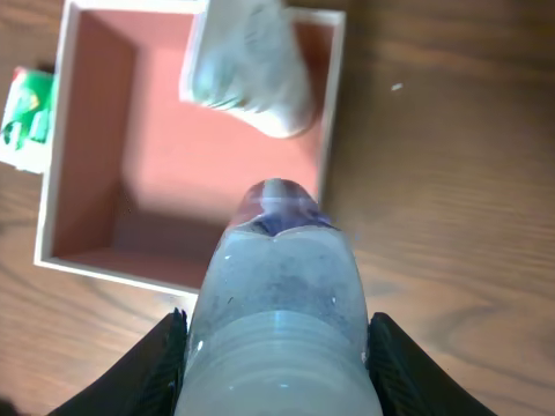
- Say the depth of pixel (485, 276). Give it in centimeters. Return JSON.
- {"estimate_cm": 30.3}
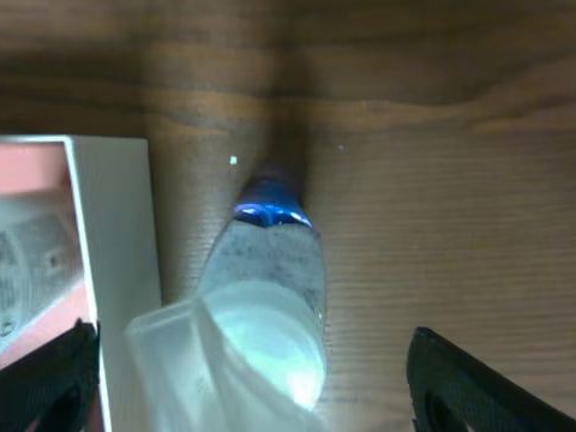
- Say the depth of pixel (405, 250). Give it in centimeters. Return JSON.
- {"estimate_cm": 23.4}
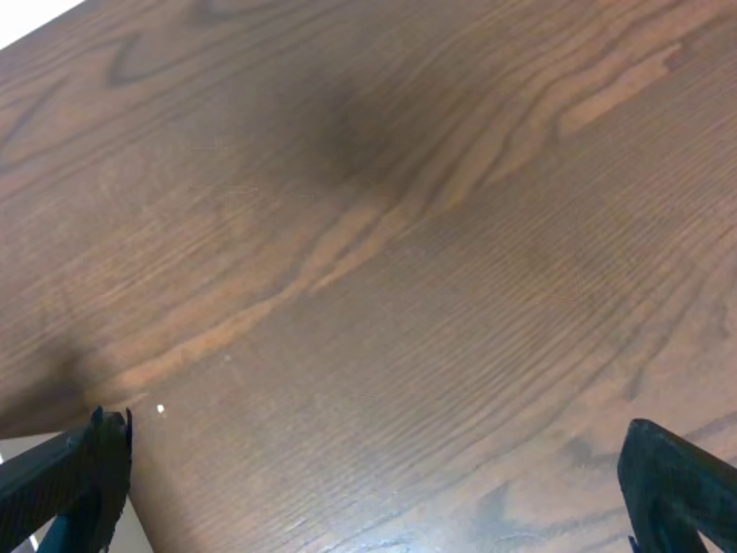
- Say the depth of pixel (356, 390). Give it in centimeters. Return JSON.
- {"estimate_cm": 35.2}
